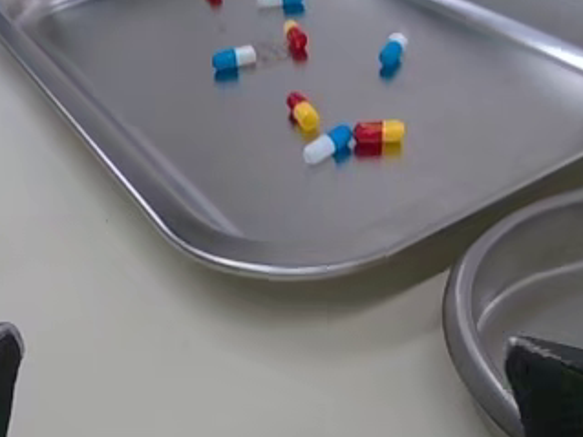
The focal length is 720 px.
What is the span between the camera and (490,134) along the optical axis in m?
0.27

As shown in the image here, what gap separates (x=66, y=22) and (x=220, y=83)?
0.12 meters

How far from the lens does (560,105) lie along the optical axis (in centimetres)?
28.2

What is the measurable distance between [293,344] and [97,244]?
0.276 ft

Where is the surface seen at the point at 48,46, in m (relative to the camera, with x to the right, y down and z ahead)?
(-0.125, -0.088, 0.365)

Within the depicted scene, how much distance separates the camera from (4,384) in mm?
90

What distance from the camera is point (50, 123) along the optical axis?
30.7 cm

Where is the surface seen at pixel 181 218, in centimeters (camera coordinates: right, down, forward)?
(-3.2, 0.0, 20.6)

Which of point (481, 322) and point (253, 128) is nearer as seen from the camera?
point (481, 322)

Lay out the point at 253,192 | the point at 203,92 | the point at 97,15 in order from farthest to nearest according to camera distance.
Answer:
the point at 97,15 → the point at 203,92 → the point at 253,192

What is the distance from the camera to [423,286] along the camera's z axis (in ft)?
0.67

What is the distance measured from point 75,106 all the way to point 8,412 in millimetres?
192

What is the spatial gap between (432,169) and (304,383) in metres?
0.10

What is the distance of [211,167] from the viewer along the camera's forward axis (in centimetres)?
26.8

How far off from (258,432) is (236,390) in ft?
0.05

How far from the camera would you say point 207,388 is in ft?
0.61

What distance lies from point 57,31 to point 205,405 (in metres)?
0.27

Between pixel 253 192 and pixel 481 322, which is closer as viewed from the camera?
pixel 481 322

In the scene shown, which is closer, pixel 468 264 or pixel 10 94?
pixel 468 264

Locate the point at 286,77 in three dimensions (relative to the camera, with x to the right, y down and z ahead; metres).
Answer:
(-0.003, -0.060, 0.318)

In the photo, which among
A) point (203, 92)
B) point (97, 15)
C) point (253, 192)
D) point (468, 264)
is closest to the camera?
point (468, 264)

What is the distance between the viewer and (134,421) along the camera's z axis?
179 mm

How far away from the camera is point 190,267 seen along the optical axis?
22.5 cm
